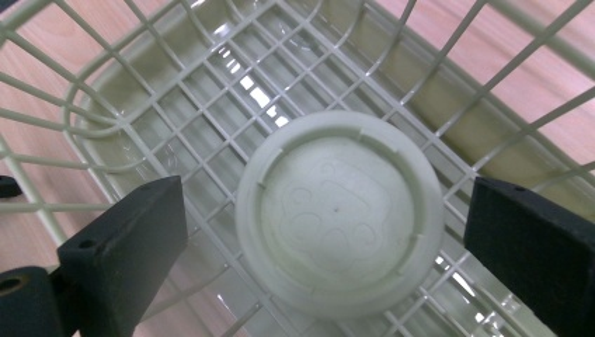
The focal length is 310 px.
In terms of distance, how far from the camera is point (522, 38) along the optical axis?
0.239 meters

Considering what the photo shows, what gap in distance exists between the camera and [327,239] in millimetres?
122

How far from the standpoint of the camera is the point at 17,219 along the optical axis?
24.4cm

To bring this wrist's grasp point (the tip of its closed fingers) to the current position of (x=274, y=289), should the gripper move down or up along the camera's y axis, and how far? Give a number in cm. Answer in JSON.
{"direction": "down", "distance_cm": 4.0}

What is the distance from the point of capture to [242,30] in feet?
0.734

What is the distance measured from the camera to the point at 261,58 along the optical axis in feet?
0.724

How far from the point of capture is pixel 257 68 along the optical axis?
0.726 ft

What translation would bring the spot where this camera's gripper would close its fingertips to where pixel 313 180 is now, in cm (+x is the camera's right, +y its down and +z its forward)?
(-0.2, -0.1, 1.5)

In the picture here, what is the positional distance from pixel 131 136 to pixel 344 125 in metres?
0.156

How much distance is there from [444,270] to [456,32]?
135 mm

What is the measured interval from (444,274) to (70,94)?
25.2cm

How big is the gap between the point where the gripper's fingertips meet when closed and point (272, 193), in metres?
0.025

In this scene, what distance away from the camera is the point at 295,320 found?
0.661 feet

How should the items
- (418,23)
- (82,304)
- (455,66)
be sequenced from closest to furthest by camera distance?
(82,304), (455,66), (418,23)

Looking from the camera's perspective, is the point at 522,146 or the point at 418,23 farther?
the point at 418,23

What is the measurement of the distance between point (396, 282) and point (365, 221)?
0.082 feet

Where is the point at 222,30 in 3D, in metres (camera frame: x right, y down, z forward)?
(-0.055, -0.102, 0.226)

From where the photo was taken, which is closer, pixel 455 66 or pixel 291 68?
pixel 455 66

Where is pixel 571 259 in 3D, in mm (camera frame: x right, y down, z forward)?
(57, 19, 63)

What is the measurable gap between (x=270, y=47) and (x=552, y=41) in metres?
0.164

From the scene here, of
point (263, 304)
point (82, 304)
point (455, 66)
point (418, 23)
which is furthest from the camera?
point (418, 23)

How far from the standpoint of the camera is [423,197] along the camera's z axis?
0.118 m

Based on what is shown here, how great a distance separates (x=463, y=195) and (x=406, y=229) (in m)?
0.096

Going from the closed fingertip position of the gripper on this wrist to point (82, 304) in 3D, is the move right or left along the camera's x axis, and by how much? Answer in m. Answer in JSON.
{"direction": "left", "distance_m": 0.051}

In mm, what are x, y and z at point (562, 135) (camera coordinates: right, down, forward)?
(195, -24, 223)

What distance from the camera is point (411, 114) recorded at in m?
0.206

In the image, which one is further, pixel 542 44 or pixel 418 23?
pixel 418 23
